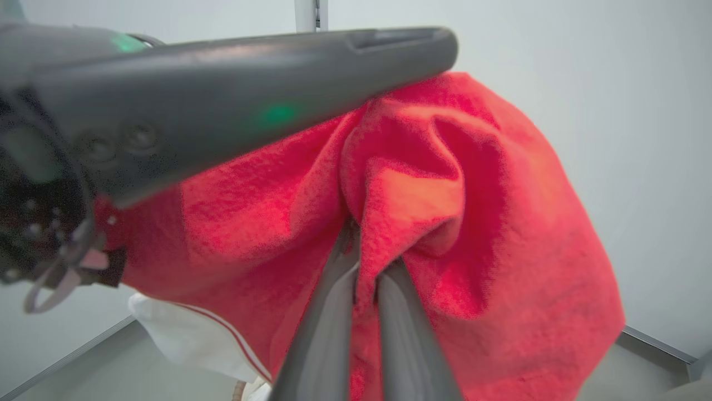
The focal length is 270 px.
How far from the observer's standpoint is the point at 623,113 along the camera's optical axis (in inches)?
15.65

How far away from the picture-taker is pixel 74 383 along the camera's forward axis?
0.459 metres

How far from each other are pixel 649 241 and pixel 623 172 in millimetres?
134

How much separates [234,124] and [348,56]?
0.033 m

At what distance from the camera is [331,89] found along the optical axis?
0.224ft

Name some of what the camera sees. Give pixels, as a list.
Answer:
- fabric (370, 262)
- clothing (423, 195)

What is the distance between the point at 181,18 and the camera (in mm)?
427

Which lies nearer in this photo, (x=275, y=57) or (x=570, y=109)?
(x=275, y=57)

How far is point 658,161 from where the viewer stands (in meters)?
0.396

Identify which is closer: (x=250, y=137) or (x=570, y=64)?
(x=250, y=137)

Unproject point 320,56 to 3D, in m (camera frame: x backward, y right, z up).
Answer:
(-0.065, -0.009, 0.034)

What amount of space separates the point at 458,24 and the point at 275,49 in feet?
1.742

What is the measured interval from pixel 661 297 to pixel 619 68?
0.413 meters

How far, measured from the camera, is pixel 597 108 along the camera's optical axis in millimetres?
414

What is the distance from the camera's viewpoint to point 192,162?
0.061 meters

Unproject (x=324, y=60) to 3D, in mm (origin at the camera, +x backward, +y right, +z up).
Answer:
(-65, -8, 34)

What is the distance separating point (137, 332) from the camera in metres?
0.546

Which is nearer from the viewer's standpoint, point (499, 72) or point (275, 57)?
point (275, 57)
